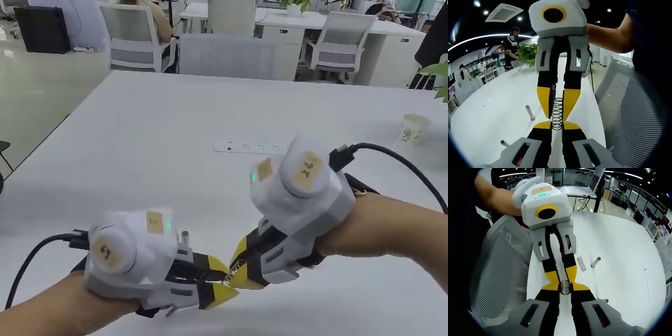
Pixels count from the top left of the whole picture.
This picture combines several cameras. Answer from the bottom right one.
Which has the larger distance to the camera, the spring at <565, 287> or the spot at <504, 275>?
It would be the spot at <504, 275>.

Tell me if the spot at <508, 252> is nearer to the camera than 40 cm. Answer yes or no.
Yes

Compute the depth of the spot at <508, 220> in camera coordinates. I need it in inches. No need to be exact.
The camera is 7 in from the spot at <508, 220>.

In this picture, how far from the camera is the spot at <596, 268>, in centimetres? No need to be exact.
The camera is 24 cm from the spot at <596, 268>.

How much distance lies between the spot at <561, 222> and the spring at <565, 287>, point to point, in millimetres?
Somewhere around 110 mm.

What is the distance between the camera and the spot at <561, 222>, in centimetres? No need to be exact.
12 cm or so.

